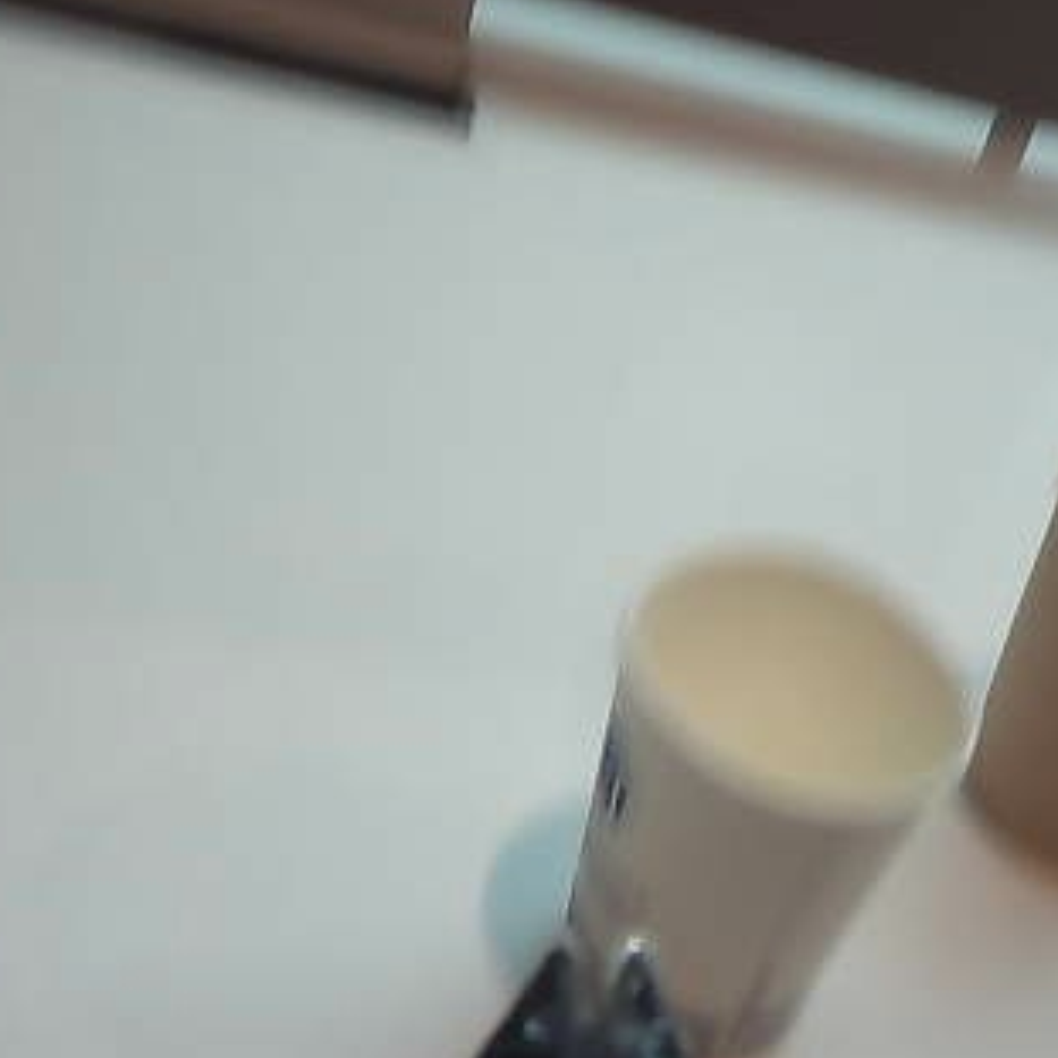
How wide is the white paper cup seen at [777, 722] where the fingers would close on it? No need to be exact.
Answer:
2 inches
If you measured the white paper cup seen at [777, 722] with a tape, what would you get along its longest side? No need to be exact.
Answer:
3 inches
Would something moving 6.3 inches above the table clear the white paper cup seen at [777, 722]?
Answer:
yes
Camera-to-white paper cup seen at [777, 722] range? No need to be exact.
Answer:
14 inches
